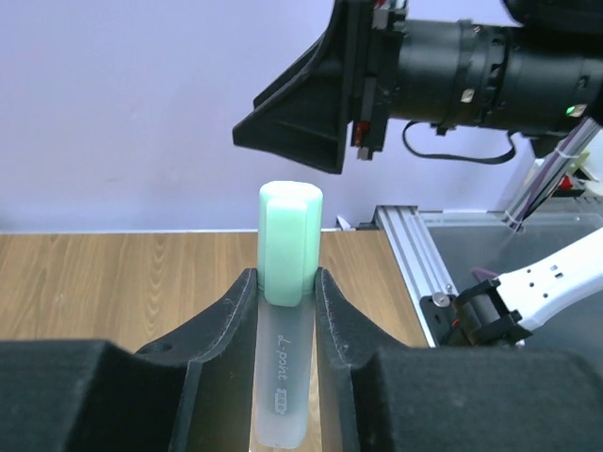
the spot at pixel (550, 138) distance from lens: 21.7 centimetres.
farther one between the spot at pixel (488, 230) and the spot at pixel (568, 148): The spot at pixel (488, 230).
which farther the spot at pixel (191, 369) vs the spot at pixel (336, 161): The spot at pixel (336, 161).
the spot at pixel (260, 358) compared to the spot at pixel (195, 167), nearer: The spot at pixel (260, 358).
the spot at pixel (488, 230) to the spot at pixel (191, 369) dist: 81.4 centimetres.
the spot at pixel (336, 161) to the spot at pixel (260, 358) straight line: 13.4 centimetres.
